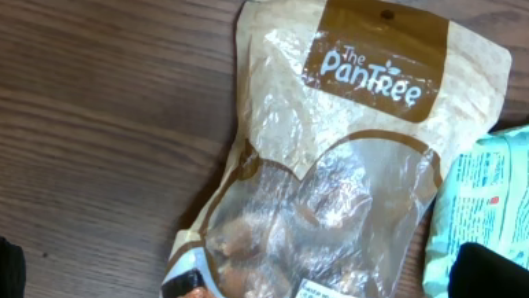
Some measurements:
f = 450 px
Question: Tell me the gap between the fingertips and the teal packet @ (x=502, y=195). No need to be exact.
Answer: 9 in

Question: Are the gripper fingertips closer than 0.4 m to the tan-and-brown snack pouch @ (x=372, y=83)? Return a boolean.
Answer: True

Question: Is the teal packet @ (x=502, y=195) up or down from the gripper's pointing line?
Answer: Down

